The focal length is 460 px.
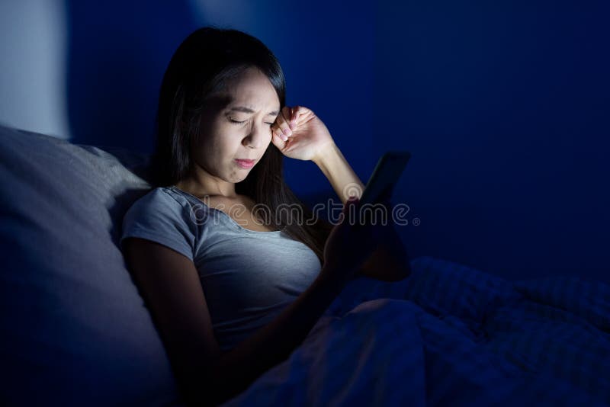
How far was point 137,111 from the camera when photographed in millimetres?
1229

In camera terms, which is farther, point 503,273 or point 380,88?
point 380,88

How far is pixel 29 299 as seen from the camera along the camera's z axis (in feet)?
2.03

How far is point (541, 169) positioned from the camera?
1.63 m

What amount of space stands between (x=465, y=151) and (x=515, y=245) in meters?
0.41

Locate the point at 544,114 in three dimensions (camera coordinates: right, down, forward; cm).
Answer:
(83, -31, 161)

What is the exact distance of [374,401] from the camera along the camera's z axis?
1.90ft

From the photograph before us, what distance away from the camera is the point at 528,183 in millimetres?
1662

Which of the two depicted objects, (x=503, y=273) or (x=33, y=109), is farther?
(x=503, y=273)

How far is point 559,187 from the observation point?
62.9 inches

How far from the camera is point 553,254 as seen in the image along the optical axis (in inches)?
64.4

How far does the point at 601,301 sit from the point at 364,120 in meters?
1.25

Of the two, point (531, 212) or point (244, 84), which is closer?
point (244, 84)

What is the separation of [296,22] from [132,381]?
4.53 feet

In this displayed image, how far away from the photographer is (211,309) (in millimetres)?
878

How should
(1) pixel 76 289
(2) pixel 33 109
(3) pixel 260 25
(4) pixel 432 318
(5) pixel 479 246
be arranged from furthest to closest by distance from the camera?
(5) pixel 479 246
(3) pixel 260 25
(2) pixel 33 109
(4) pixel 432 318
(1) pixel 76 289

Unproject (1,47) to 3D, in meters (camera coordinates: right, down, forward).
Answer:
(-0.59, -0.30, 0.89)

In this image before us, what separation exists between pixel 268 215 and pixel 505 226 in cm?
101

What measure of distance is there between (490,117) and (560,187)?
353mm

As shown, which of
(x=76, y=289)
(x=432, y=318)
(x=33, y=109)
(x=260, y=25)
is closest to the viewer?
(x=76, y=289)

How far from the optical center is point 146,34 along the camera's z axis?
1217 millimetres

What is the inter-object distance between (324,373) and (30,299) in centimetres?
41

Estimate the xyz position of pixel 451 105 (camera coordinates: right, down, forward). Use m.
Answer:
(0.59, -0.39, 1.85)
